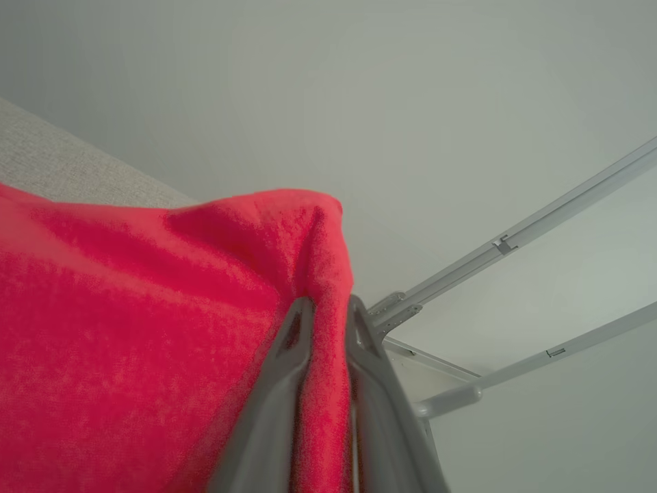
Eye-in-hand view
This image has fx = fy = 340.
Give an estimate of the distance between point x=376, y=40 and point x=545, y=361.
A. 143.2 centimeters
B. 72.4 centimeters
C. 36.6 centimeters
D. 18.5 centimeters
B
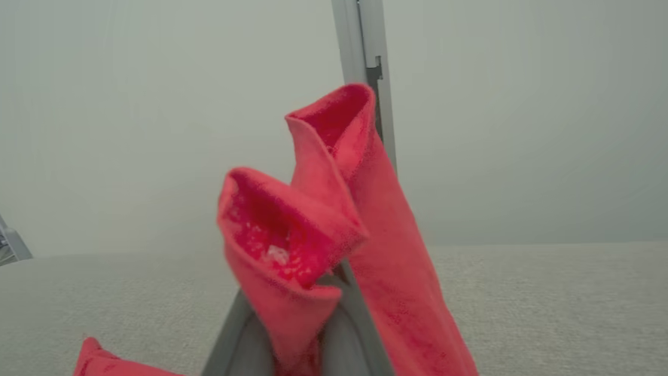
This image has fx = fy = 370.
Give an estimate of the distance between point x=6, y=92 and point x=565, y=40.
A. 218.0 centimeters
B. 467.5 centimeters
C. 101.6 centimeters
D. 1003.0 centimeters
C
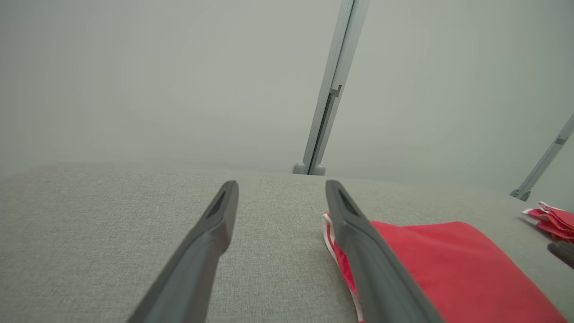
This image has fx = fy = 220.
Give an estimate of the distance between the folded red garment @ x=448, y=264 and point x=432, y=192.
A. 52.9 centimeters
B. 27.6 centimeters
B
